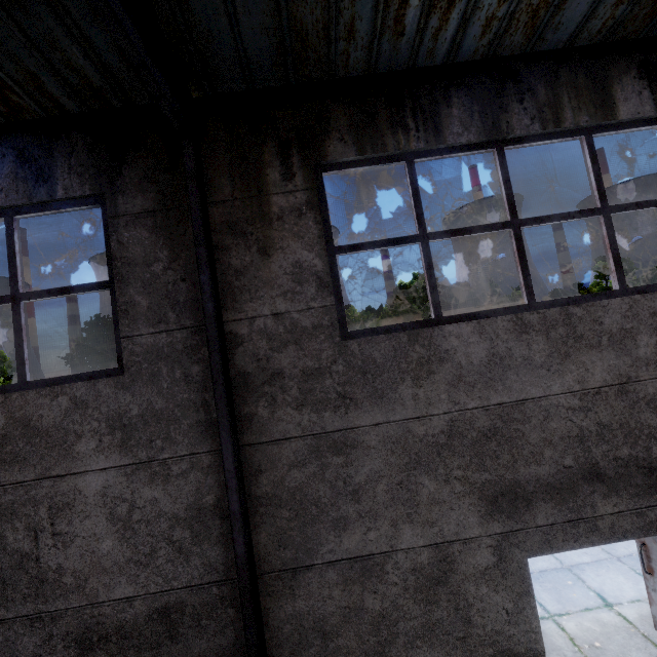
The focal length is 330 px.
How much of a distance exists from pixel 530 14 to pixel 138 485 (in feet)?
21.6

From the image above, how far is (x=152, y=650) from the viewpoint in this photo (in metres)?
3.38

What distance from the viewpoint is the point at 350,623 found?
3.43 meters

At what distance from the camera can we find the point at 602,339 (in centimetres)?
371

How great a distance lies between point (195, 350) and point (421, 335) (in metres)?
2.52

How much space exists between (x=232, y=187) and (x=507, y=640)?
5740 millimetres

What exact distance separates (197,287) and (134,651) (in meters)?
3.82

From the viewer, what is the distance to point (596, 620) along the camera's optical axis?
517cm

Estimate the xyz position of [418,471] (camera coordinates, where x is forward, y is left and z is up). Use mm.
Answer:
(3566, -975, -1555)

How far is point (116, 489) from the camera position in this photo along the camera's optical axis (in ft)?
11.5

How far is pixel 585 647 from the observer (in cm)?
479

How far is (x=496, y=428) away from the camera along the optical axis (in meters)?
3.62

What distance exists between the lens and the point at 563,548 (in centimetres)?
353

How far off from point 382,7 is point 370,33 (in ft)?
0.81

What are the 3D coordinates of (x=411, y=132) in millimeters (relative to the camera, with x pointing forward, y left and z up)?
(3873, -974, 2306)

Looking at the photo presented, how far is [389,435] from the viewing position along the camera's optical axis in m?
3.59

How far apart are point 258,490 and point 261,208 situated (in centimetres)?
312

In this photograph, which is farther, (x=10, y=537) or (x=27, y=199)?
(x=27, y=199)

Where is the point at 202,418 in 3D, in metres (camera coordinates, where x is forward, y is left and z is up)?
(3.57, 1.37, -0.98)
